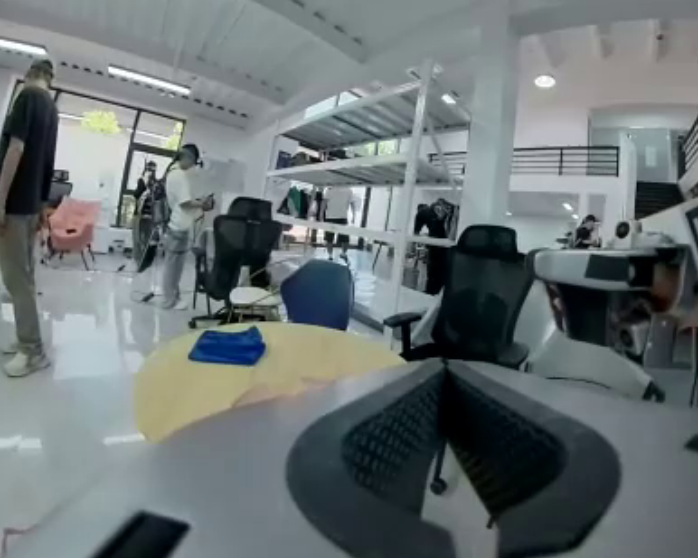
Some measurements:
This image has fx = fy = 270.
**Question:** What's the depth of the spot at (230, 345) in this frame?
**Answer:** Roughly 0.66 m from the viewpoint.

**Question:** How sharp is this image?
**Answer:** It is rather soft and blurry, with little fine detail.

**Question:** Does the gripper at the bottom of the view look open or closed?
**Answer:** It looks closed at the tips.

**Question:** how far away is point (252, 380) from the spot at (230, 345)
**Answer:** Roughly 0.12 m in a straight line.

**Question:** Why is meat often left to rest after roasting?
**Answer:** So it keeps more of its juices.

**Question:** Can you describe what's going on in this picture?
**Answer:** A dark gripper points toward a round, pale yellow table with a blue item lying on it, in a bright room with a shiny floor. Office chairs and a tall white metal rack stand beyond the table. Several people are standing around in the background.

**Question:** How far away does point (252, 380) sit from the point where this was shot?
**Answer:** That's 0.58 m.

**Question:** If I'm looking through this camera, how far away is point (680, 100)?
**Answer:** Maybe 1.80 m.

